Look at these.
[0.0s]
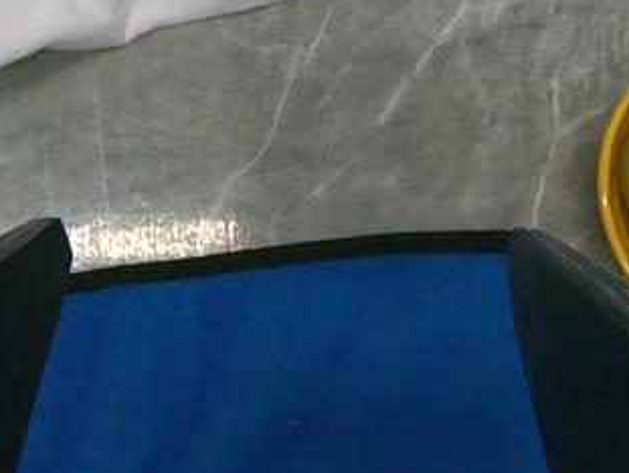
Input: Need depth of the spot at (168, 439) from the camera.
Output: 12.7 inches
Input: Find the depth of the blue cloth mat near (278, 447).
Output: 12.9 inches
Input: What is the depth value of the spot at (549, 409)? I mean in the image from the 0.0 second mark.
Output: 5.0 inches
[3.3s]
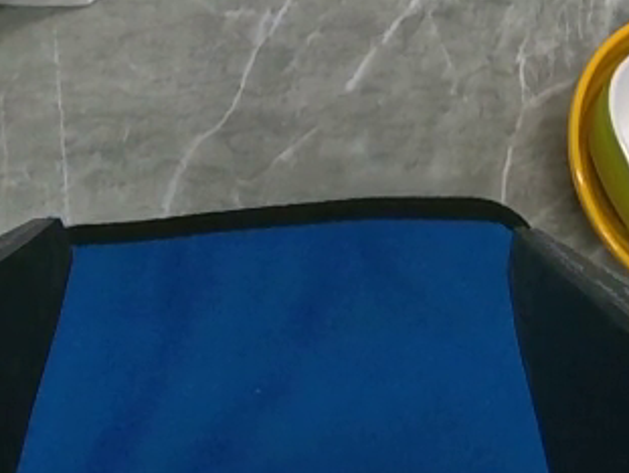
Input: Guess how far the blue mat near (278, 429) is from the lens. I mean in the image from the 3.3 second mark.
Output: 12.3 inches
